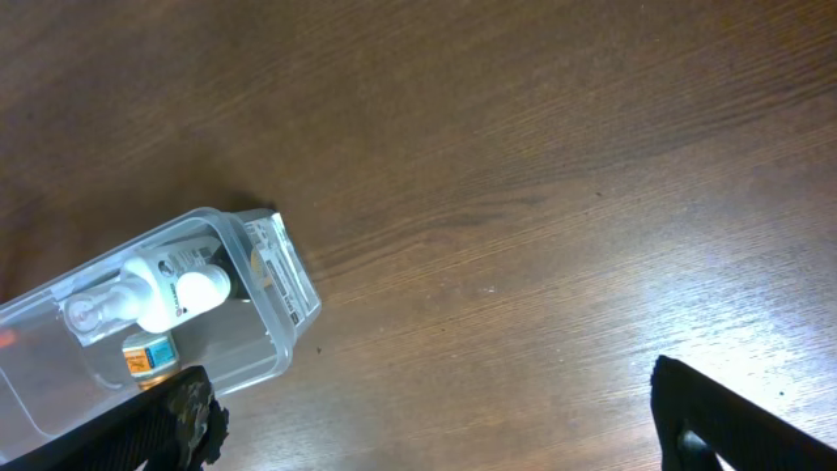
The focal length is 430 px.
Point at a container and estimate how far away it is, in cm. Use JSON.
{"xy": [66, 380], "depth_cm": 47.6}
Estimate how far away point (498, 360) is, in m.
0.39
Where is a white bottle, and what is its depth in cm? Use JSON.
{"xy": [144, 298], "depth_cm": 30.2}
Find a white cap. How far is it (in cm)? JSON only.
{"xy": [204, 285], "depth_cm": 28.5}
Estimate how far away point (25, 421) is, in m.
0.50
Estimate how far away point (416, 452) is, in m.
0.42
